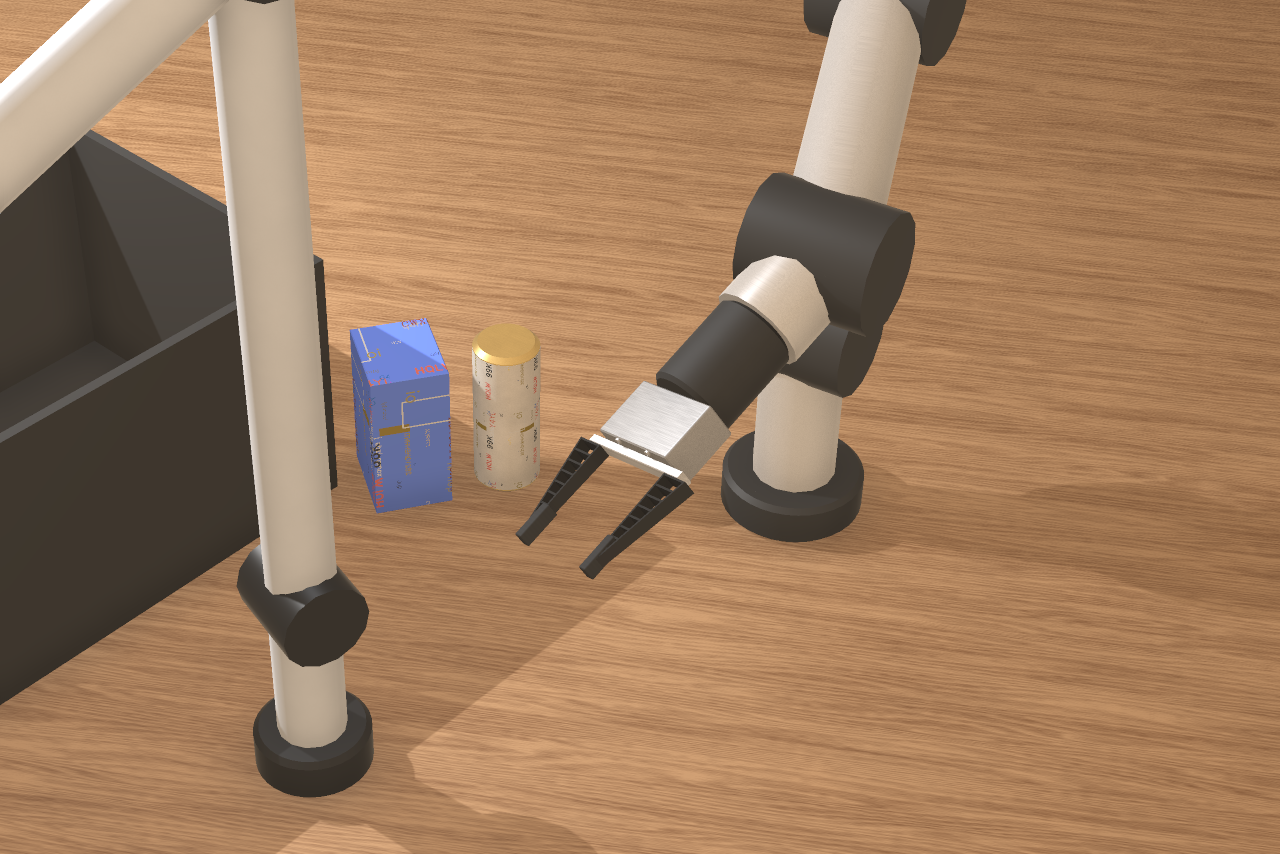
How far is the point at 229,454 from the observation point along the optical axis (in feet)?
5.878

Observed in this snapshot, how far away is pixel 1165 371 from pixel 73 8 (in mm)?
1207

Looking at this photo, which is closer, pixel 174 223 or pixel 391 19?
pixel 174 223

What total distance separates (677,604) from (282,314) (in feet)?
1.679

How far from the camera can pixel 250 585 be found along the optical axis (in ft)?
5.177

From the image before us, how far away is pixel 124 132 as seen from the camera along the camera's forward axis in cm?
232.3

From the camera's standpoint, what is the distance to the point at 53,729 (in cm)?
169.6

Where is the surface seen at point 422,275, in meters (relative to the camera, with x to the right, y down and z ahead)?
(-0.196, -0.136, 2.149)

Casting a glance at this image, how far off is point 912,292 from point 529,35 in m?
0.577

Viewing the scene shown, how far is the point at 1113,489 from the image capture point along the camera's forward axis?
194.1cm

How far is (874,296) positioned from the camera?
1.555 metres

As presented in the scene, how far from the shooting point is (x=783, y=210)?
1.555 m

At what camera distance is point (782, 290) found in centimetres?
154.1

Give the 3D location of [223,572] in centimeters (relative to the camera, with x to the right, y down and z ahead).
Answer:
(-31.9, 11.2, 183.1)

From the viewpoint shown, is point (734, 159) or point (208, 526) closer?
point (208, 526)

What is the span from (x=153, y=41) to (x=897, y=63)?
58.7 cm

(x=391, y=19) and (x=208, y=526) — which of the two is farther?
(x=391, y=19)
